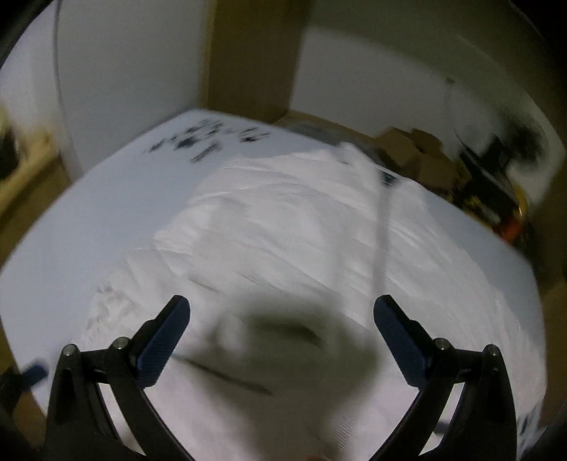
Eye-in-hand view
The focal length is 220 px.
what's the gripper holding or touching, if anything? Nothing that I can see.
How far apart, point to point, are the brown panel at pixel (x=253, y=57) and the point at (x=328, y=251)? Use m. Return JSON. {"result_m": 1.059}
Let me know the depth of the point at (x=307, y=203). Use m. Return JSON. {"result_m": 0.285}
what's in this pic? A wrist-camera view of a white garment, apparently a jacket with a zip, spread out on a light table, with black gripper fingers in front and a blurry, cluttered background.
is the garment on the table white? Yes, it's white.
